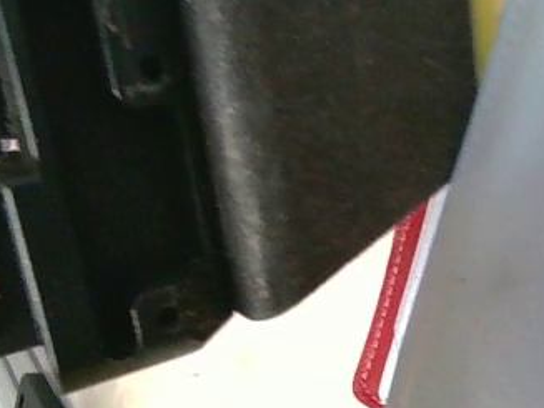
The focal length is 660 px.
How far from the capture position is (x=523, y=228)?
0.275 feet

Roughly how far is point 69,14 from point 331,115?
0.027 meters

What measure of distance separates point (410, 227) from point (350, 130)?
104 millimetres

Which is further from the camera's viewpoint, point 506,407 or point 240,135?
point 506,407

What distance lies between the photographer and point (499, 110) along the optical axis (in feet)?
0.260

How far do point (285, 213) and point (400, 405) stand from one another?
0.036 m

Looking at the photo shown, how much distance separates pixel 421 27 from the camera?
7.4cm

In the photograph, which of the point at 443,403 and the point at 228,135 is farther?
the point at 443,403

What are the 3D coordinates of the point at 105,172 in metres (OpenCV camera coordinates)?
(-0.016, -0.003, 0.068)

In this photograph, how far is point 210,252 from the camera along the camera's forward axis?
2.85 inches

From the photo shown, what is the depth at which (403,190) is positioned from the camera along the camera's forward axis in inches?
2.96

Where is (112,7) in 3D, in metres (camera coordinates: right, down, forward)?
(-0.015, -0.018, 0.064)

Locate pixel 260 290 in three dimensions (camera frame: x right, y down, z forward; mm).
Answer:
(-1, 9, 70)

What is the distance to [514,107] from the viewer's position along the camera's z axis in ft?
0.261

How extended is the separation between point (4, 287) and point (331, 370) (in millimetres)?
124

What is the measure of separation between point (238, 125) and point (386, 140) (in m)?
0.017

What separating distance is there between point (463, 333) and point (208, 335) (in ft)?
0.117

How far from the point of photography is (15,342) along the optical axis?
0.084 m

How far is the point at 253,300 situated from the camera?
0.071 metres

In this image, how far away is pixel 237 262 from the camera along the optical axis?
0.071m

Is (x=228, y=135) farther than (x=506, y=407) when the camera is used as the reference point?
No
